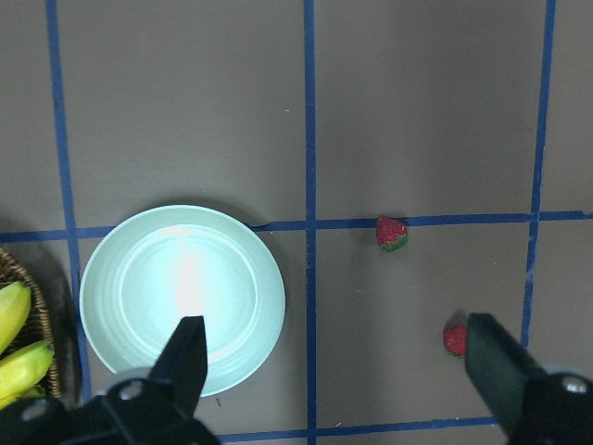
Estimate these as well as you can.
1. Depth estimate for point x=510, y=213, please. Round it. Spell it out.
forty-six centimetres
2. How far back from the lens is point x=98, y=198? Round it. Spell it out.
forty-three centimetres
3. Would point x=2, y=245 be more than 70 centimetres from the camera in this shot?
no
